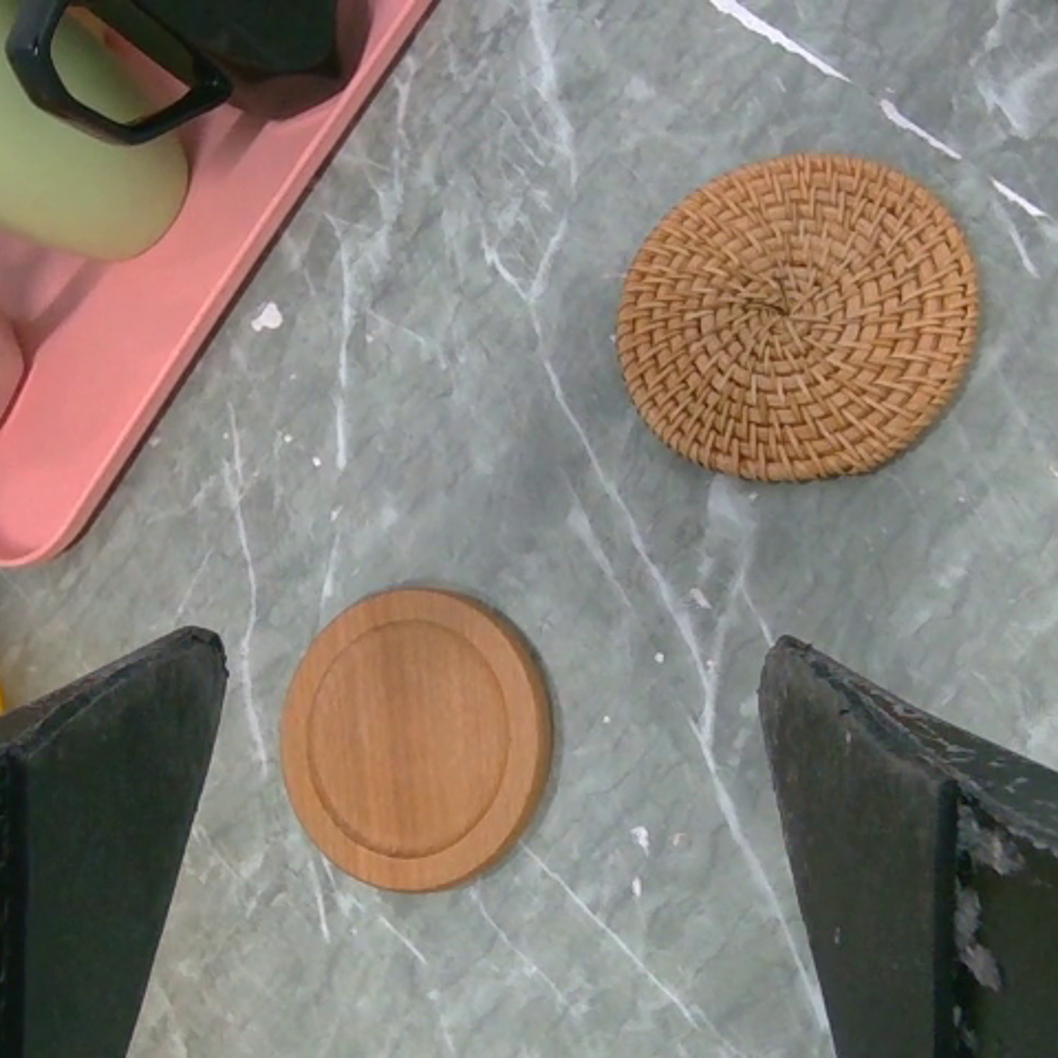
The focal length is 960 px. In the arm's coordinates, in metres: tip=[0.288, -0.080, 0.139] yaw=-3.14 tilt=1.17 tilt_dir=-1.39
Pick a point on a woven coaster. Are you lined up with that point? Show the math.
Woven coaster: at (803, 296)
Where the gripper would land, going straight down: (683, 701)
Offset right in the image: about 0.040 m
Offset up in the image: about 0.109 m
Image right, in the arm's axes = (cos(yaw), sin(yaw)) = (cos(-3.14), sin(-3.14)) = (-1.000, -0.002)
Image up, in the arm's axes = (-sin(yaw), cos(yaw)) = (0.002, -1.000)
Move = offset right * image right + offset up * image up = 0.040 * (-1.000, -0.002) + 0.109 * (0.002, -1.000) = (-0.040, -0.109) m
Target = tip + move = (0.288, -0.080) + (-0.040, -0.109) = (0.248, -0.189) m
Length of the move = sqrt((-0.040)^2 + (-0.109)^2) = 0.116 m
Lined up (within 0.02 m)? 0.116 >= 0.02, so no
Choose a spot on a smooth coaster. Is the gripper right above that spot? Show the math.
Smooth coaster: at (419, 717)
Where the gripper would land, going straight down: (683, 701)
Offset right in the image: about -0.078 m
Offset up in the image: about -0.005 m
Image right, in the arm's axes = (cos(yaw), sin(yaw)) = (cos(-3.14), sin(-3.14)) = (-1.000, -0.002)
Image up, in the arm's axes = (-sin(yaw), cos(yaw)) = (0.002, -1.000)
Move = offset right * image right + offset up * image up = -0.078 * (-1.000, -0.002) + (-0.005) * (0.002, -1.000) = (0.078, 0.005) m
Target = tip + move = (0.288, -0.080) + (0.078, 0.005) = (0.366, -0.075) m
Length of the move = sqrt(0.078^2 + 0.005^2) = 0.078 m
Lined up (within 0.02 m)? 0.078 >= 0.02, so no
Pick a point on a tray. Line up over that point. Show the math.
Tray: at (115, 320)
Where the gripper would land, going straight down: (683, 701)
Offset right in the image: about -0.220 m
Offset up in the image: about 0.150 m
Image right, in the arm's axes = (cos(yaw), sin(yaw)) = (cos(-3.14), sin(-3.14)) = (-1.000, -0.002)
Image up, in the arm's axes = (-sin(yaw), cos(yaw)) = (0.002, -1.000)
Move = offset right * image right + offset up * image up = -0.220 * (-1.000, -0.002) + 0.150 * (0.002, -1.000) = (0.220, -0.150) m
Target = tip + move = (0.288, -0.080) + (0.220, -0.150) = (0.508, -0.230) m
Length of the move = sqrt(0.220^2 + (-0.150)^2) = 0.266 m
Lined up already (within 0.02 m)? 0.266 >= 0.02, so no
